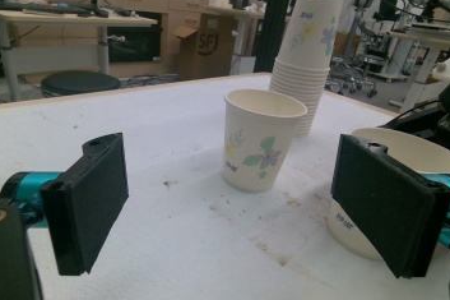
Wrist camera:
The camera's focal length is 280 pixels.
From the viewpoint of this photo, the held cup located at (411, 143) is 21 centimetres away.
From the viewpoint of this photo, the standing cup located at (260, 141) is 23 centimetres away.
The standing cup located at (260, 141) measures 6 centimetres across.
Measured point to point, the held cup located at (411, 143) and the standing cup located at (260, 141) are 11 centimetres apart.
